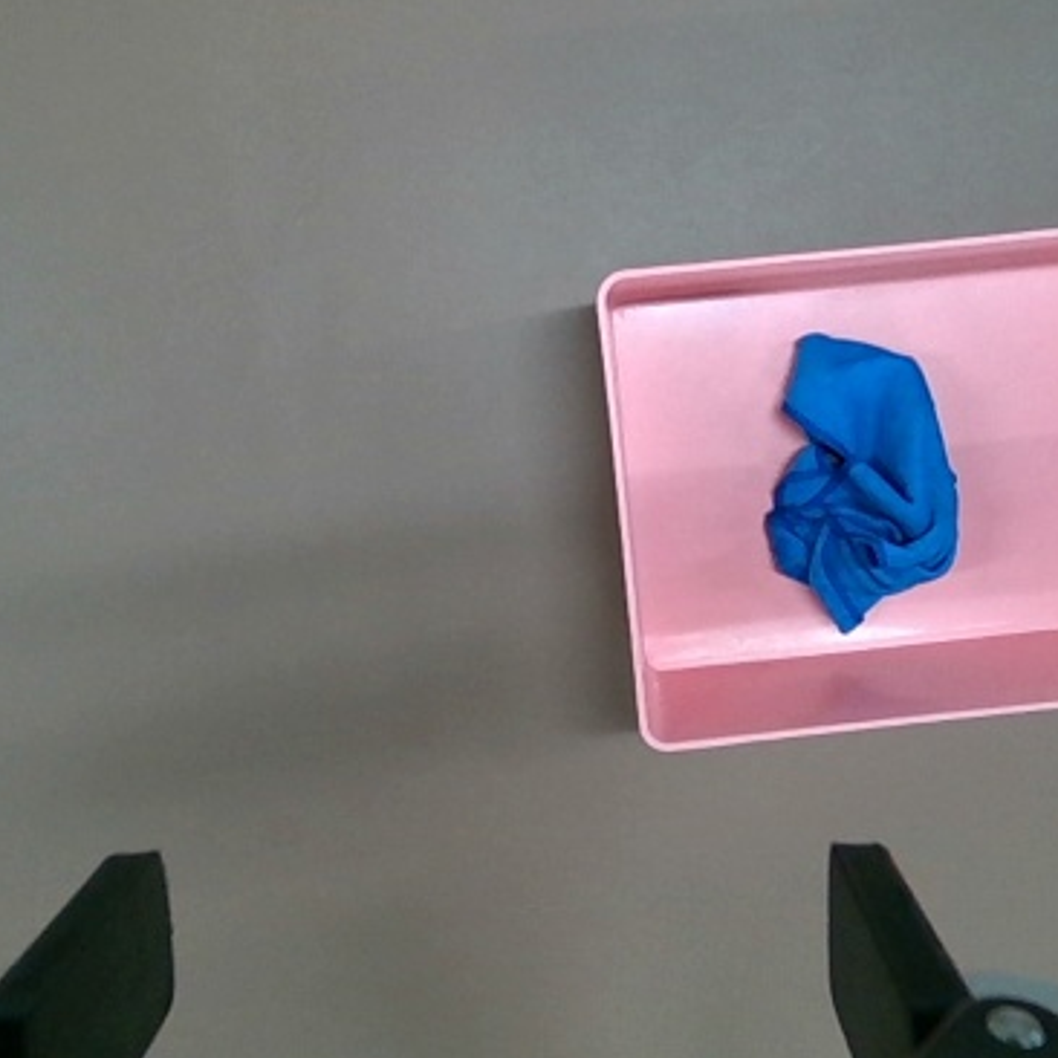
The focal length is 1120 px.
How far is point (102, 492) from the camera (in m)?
0.643
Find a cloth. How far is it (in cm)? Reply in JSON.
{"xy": [865, 501], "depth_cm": 60.4}
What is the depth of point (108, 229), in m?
0.625
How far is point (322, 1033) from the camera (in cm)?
68.3
